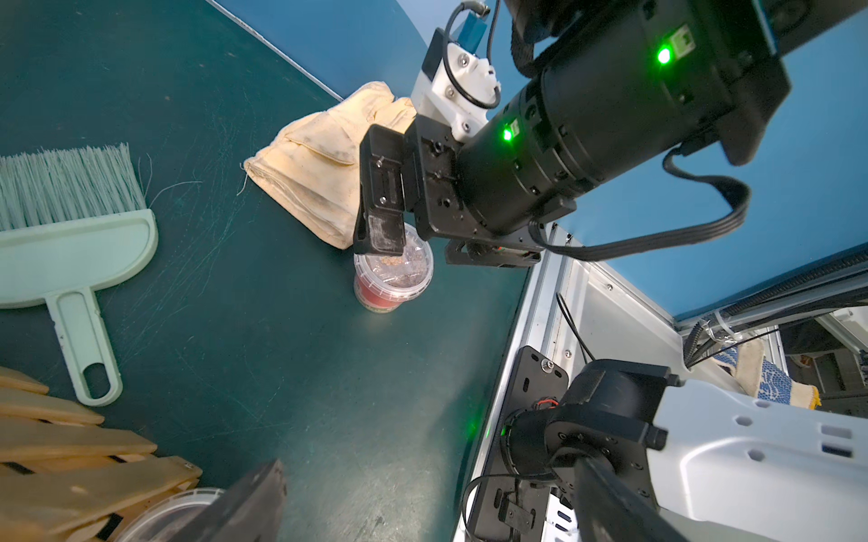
**Compute the distance along the gripper's forward axis from the finger tips to the beige woven cloth at (305, 168).
A) 15.1 centimeters
B) 27.0 centimeters**
B

**How much space is there between your fingertips and the mint-green plastic brush at (77, 219)?
A) 16.8 centimeters
B) 31.3 centimeters**
B

**Estimate the sideways and vertical offset of the beige woven cloth at (305, 168) from the gripper's line of sight.
A) right by 12.5 centimeters, down by 5.5 centimeters
B) left by 12.5 centimeters, up by 5.5 centimeters
C) right by 12.5 centimeters, up by 5.5 centimeters
D) left by 12.5 centimeters, down by 5.5 centimeters**
B

